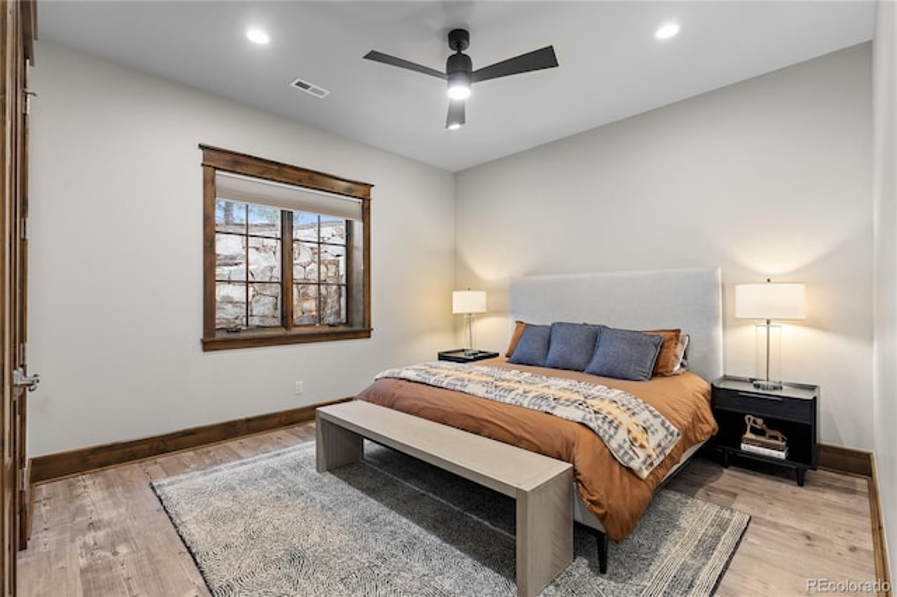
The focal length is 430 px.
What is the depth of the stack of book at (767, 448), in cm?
287.7
